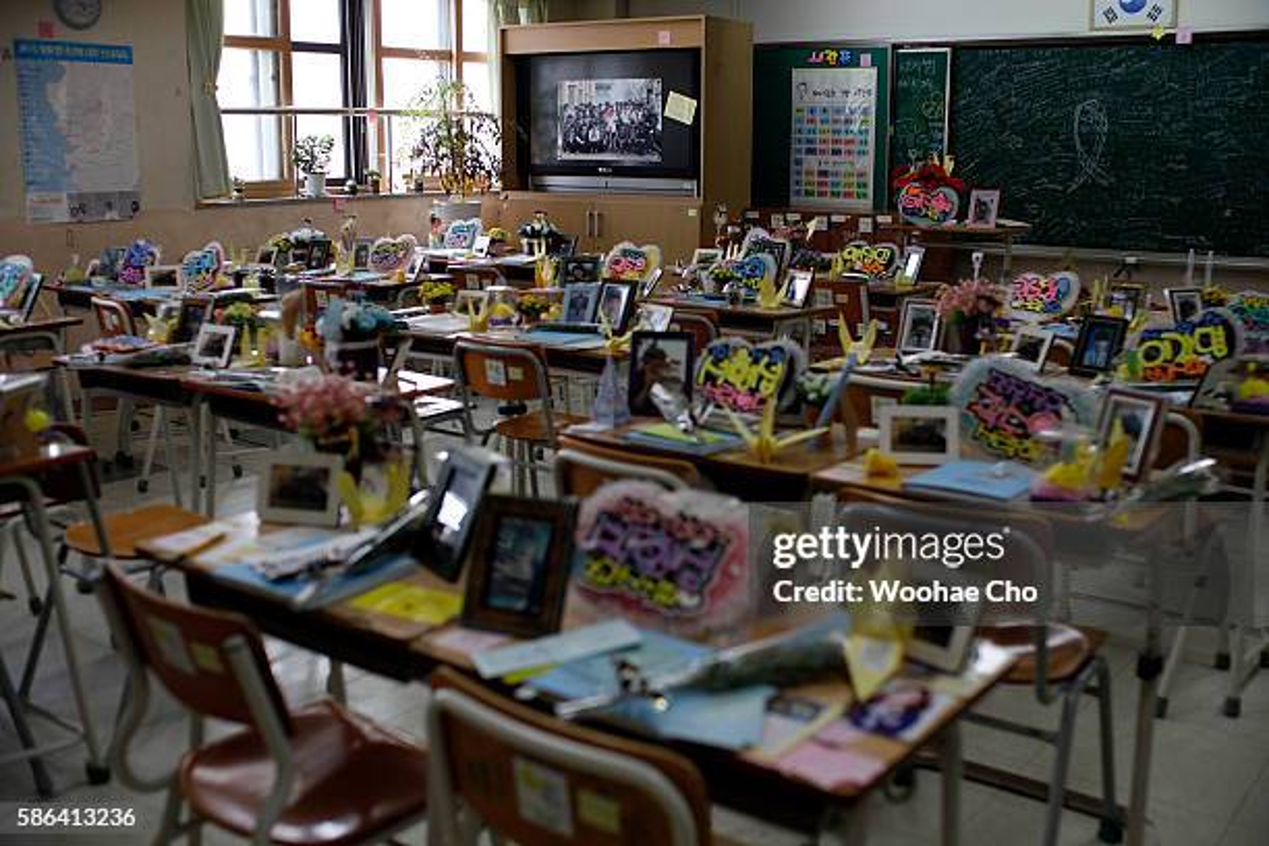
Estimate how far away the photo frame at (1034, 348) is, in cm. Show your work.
Endpoints: (1049, 330), (1035, 368)
Real size ~ 15.8 cm
Apparent size = sqrt((1049 - 1035)**2 + (368 - 330)**2) = 40 px
Focal length ~ 1350 px
Distance from the camera = focal length * real size / apparent size = 1350 * 15.8 / 40 = 533.2 cm
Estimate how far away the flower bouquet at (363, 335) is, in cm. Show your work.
Endpoints: (372, 302), (340, 374)
Real size ~ 25.9 cm
Apparent size = sqrt((372 - 340)**2 + (374 - 302)**2) = 79 px
Distance from the camera = focal length * real size / apparent size = 1350 * 25.9 / 79 = 442.6 cm
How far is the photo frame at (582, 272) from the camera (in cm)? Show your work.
Endpoints: (558, 272), (602, 265)
Real size ~ 23.1 cm
Apparent size = sqrt((602 - 558)**2 + (272 - 265)**2) = 45 px
Distance from the camera = focal length * real size / apparent size = 1350 * 23.1 / 45 = 693.0 cm
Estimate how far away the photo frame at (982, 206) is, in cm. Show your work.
Endpoints: (982, 188), (982, 228)
Real size ~ 28.5 cm
Apparent size = 228 - 188 = 40 px
Distance from the camera = focal length * real size / apparent size = 1350 * 28.5 / 40 = 961.9 cm
